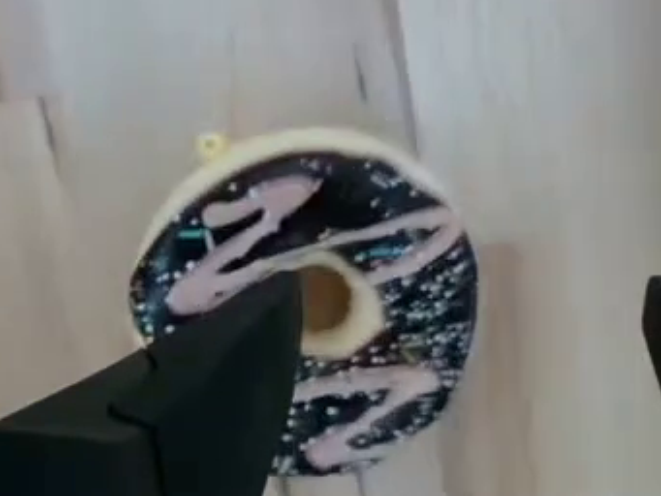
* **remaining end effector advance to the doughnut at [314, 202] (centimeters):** 3.0
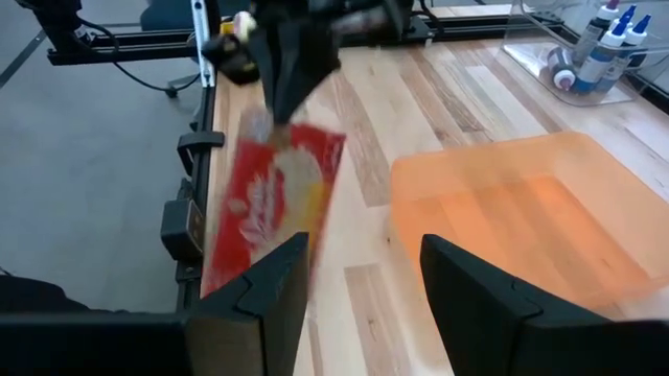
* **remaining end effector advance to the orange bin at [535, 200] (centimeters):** 29.5
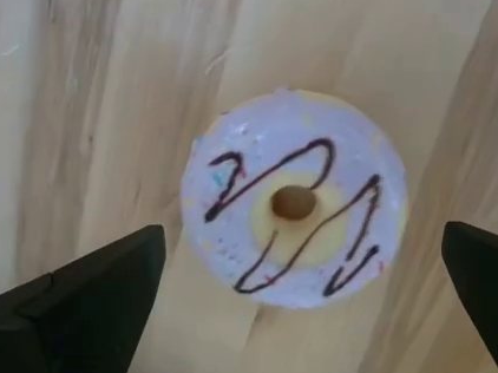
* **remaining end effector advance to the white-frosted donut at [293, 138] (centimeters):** 2.2
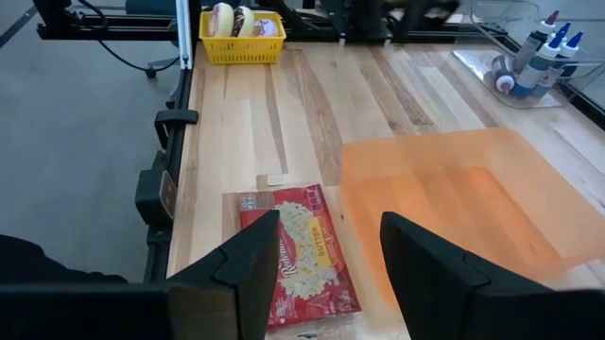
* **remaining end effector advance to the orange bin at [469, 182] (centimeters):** 30.7
